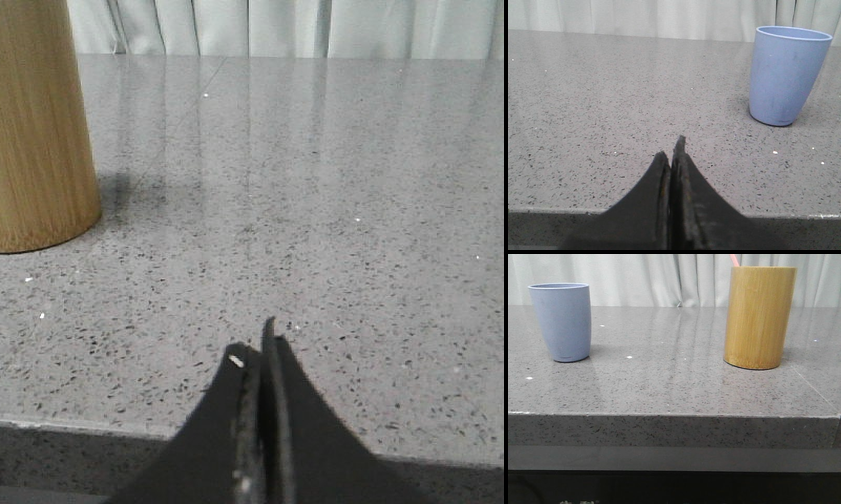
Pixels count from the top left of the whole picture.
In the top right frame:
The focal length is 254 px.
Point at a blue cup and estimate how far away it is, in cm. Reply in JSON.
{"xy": [786, 75], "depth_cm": 27.0}
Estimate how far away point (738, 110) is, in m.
0.346
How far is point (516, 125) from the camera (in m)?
0.282
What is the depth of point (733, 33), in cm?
75.5
